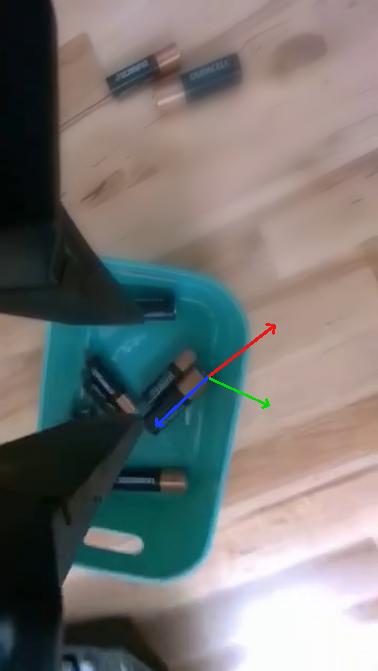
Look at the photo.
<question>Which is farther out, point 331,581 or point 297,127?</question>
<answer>point 331,581</answer>
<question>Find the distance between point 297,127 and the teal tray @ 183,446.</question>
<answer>20 cm</answer>
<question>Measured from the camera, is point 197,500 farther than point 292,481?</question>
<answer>no</answer>
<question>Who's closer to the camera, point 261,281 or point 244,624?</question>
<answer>point 261,281</answer>
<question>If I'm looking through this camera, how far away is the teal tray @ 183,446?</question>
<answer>22 cm</answer>
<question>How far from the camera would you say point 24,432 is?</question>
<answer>23 cm</answer>
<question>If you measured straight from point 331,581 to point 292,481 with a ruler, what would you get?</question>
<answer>8 cm</answer>
